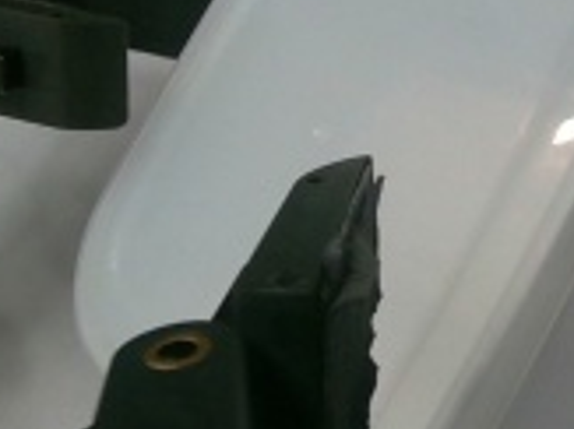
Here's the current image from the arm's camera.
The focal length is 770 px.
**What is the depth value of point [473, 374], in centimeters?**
It's 10.7 cm away.

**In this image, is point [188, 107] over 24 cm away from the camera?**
No

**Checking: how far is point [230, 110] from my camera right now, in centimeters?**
I'd estimate 16.6 cm.

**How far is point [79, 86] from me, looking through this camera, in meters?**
About 0.161 m from the camera.

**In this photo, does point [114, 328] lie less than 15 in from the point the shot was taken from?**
Yes

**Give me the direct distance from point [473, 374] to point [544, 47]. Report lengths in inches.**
Straight line: 2.0 in.

